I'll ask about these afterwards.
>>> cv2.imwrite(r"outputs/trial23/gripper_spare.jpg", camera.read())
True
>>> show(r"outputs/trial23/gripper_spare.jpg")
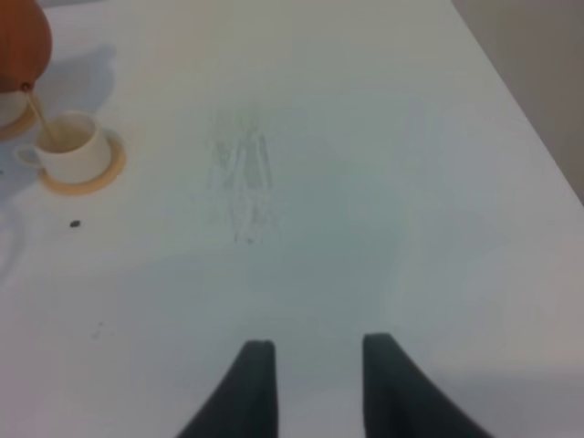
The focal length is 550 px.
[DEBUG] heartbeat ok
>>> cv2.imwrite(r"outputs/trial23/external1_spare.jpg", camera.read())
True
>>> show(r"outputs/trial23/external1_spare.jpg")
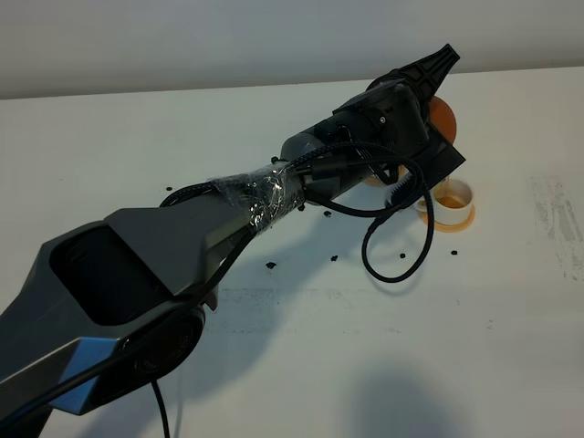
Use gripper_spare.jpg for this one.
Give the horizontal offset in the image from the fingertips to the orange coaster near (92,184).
17.2 centimeters to the left.
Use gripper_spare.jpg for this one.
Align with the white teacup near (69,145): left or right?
Left.
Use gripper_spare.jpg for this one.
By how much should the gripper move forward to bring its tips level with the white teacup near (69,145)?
Approx. 37.4 centimeters.
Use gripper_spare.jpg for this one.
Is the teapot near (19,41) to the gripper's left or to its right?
Left.
